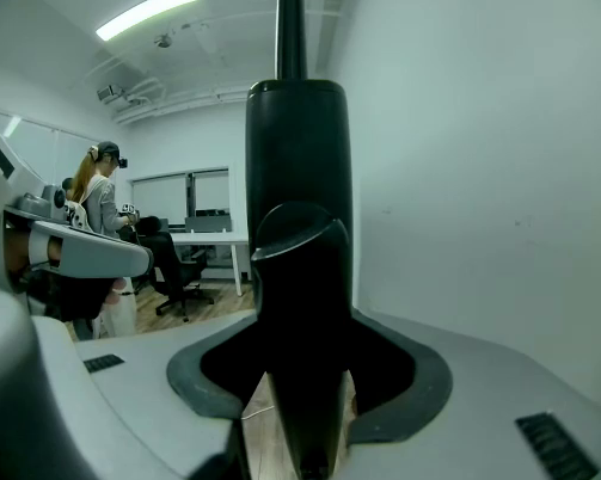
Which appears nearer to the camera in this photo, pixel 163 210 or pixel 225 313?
pixel 225 313

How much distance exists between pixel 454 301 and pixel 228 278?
2949 millimetres

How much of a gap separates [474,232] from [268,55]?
3.559 metres

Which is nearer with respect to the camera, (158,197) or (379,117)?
(379,117)

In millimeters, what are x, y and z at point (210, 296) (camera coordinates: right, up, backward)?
(-1189, -772, -2268)

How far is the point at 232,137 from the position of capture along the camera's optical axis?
254.8 centimetres

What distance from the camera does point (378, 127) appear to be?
0.967m

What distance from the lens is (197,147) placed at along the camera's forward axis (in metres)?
2.572

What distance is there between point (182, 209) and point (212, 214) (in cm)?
60.3

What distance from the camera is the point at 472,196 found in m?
0.400

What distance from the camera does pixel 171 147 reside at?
2.562m

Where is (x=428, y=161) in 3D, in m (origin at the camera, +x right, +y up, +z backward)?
(0.511, 0.302, -0.584)

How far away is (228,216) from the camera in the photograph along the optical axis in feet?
8.810

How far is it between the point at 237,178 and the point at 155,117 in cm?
217.5

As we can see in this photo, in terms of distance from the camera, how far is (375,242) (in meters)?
1.196

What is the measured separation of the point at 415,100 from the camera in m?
0.565

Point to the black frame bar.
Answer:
(294,154)

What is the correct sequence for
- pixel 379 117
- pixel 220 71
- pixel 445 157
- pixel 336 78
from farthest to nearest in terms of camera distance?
pixel 220 71, pixel 336 78, pixel 379 117, pixel 445 157
